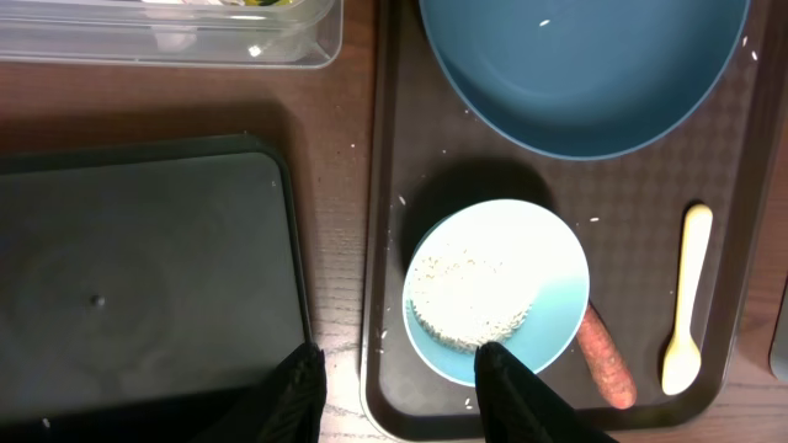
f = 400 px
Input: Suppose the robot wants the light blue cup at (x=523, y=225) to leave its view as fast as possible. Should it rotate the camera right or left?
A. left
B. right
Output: A
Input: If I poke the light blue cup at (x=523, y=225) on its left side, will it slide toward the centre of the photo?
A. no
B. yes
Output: A
